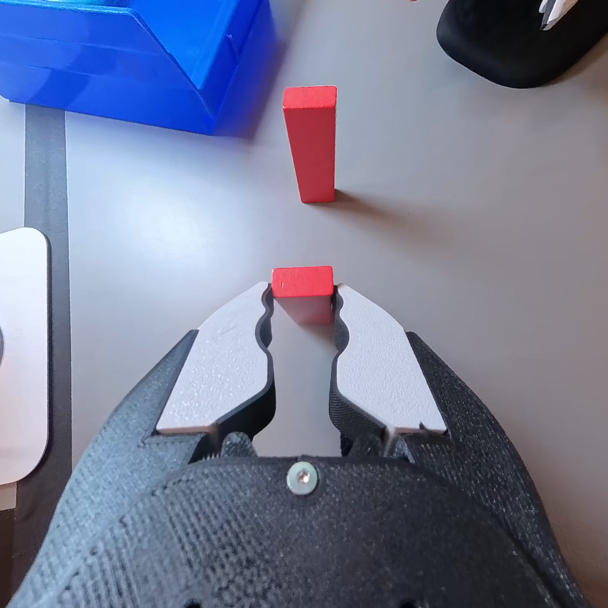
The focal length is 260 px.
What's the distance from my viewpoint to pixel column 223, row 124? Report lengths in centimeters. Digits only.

25.7

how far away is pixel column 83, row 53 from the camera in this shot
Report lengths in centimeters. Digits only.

19.6

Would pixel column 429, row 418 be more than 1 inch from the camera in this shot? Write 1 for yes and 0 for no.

1

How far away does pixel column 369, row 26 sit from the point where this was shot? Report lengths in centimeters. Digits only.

26.1

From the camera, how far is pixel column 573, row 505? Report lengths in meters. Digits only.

0.165

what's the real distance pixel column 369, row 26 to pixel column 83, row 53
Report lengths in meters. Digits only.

0.262

